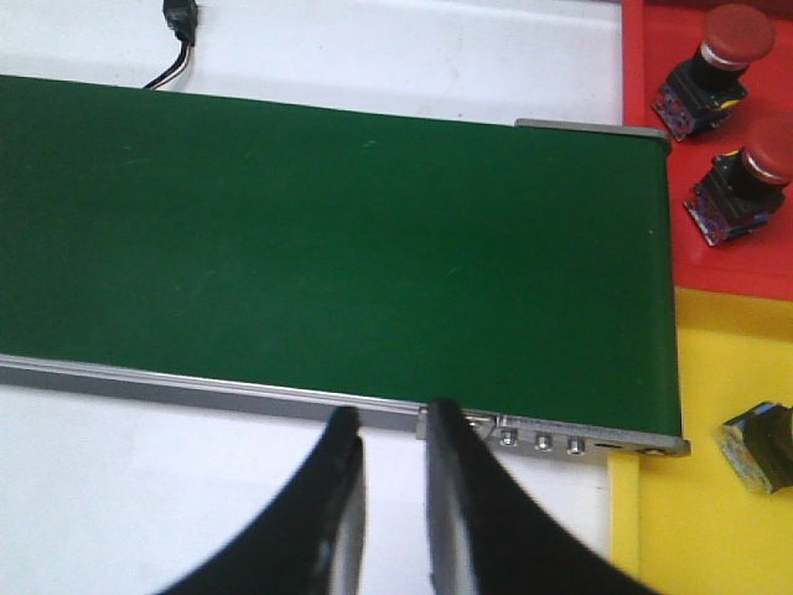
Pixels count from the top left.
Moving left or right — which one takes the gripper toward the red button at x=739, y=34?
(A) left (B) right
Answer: B
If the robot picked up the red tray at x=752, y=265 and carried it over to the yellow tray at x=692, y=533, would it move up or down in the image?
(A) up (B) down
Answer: B
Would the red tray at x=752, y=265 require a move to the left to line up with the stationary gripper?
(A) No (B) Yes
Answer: B
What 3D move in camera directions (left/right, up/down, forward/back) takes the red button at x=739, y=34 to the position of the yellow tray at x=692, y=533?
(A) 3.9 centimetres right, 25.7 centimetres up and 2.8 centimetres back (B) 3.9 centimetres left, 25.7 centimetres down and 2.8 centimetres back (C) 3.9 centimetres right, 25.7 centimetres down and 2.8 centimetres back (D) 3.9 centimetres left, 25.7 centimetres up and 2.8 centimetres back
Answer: B
